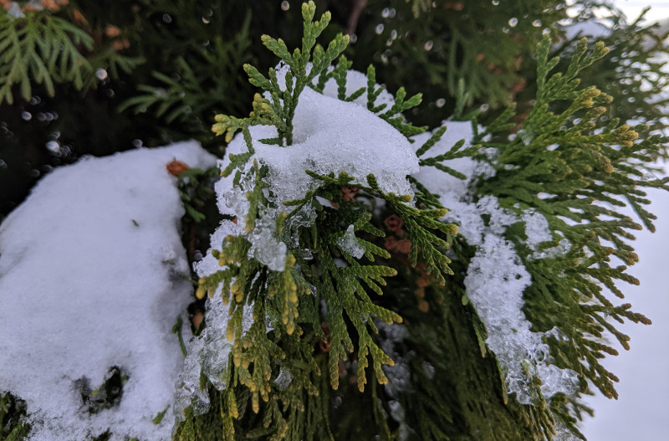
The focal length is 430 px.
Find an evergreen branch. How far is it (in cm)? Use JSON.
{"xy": [575, 207], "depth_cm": 19.8}
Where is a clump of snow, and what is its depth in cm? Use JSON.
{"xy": [495, 269], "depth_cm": 19.4}
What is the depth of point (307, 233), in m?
0.183
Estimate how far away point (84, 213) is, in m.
0.210
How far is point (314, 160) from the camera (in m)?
0.167
